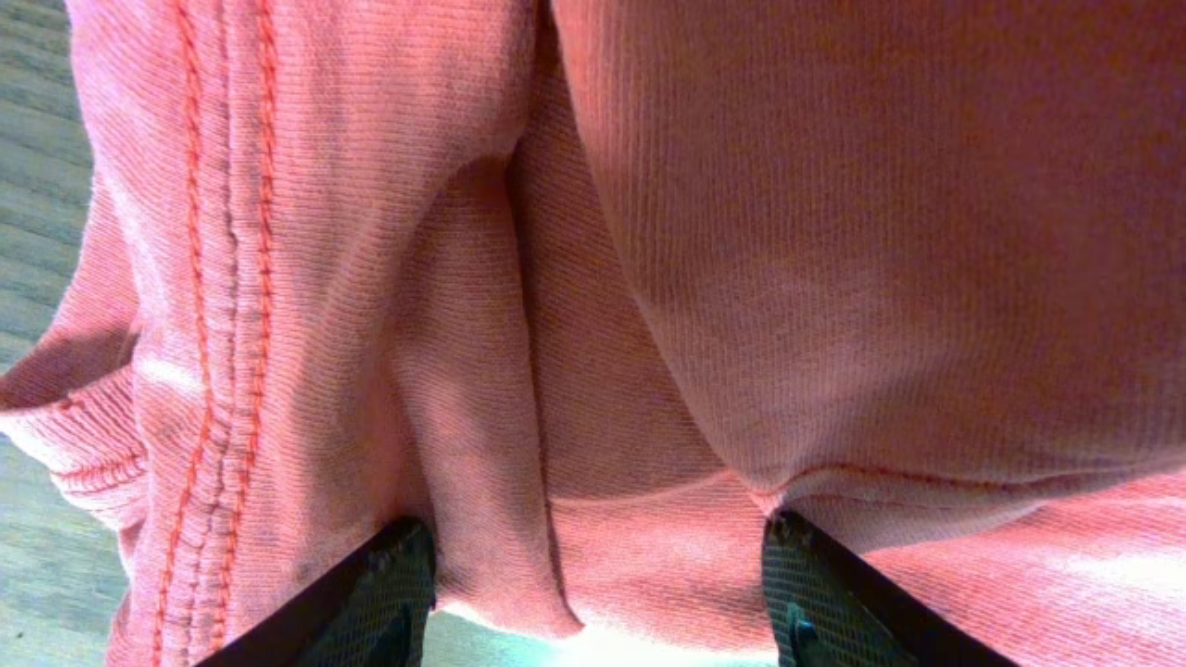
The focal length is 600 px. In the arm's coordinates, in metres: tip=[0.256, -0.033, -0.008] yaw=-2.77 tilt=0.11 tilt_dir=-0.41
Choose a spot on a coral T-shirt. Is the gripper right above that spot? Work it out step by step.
Coral T-shirt: pixel (834, 243)
Where the gripper would land: (593, 537)
Offset right in the picture ≈ 0.029 m
Offset up in the picture ≈ 0.050 m
Picture right, in the arm's axes = (cos(yaw), sin(yaw)) = (cos(-2.77), sin(-2.77)) = (-0.932, -0.363)
Picture up, in the arm's axes = (-sin(yaw), cos(yaw)) = (0.363, -0.932)
Move = offset right * picture right + offset up * picture up = 0.029 * (-0.932, -0.363) + 0.050 * (0.363, -0.932) = (-0.009, -0.057) m
New position = tip + move = (0.256, -0.033) + (-0.009, -0.057) = (0.247, -0.090) m
Distance to move = sqrt((-0.009)^2 + (-0.057)^2) = 0.058 m
Lined up (within 0.02 m)? 0.058 >= 0.02, so no
